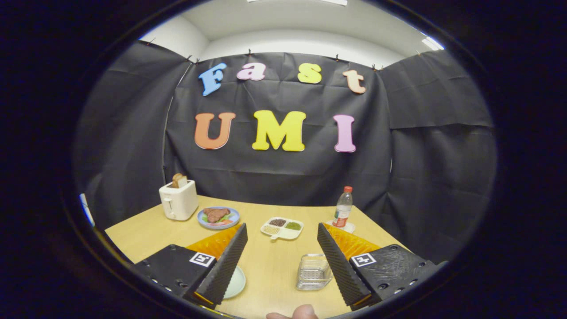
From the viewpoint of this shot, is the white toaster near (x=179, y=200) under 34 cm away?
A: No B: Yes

A

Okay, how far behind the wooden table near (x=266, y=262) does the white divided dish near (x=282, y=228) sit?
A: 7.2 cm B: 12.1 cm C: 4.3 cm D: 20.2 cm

D

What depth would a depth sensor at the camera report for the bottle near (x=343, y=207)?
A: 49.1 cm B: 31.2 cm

A

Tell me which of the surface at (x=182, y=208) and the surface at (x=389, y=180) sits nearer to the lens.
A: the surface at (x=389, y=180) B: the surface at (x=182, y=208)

B

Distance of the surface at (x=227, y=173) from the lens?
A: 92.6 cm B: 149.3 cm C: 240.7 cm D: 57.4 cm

A

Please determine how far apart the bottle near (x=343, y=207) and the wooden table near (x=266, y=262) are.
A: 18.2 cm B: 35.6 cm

B

